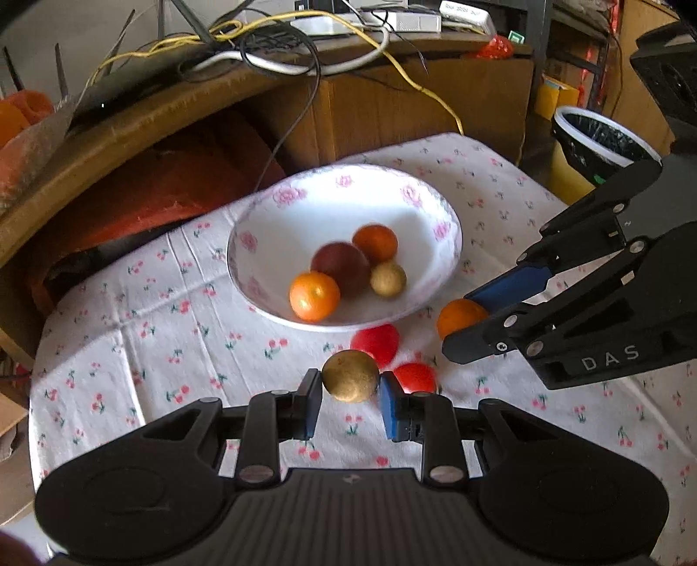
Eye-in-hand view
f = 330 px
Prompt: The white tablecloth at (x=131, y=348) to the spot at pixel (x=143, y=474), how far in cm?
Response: ~21.8 cm.

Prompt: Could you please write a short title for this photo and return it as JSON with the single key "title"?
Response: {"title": "Two Robot Grippers Sorting Round Items at a Flowered Table"}

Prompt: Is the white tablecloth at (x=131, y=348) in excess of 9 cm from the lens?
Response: Yes.

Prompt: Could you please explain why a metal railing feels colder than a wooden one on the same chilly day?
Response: Metal conducts heat away from your hand faster than wood does.

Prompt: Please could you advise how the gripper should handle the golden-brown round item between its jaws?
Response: Hold it with light, even pressure on both sides so that it doesn't roll or slip out.

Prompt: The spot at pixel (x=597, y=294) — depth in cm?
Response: ~9.2 cm.

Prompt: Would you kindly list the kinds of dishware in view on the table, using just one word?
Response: Bowl

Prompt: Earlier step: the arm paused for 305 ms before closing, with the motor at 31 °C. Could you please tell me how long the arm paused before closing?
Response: 305 ms

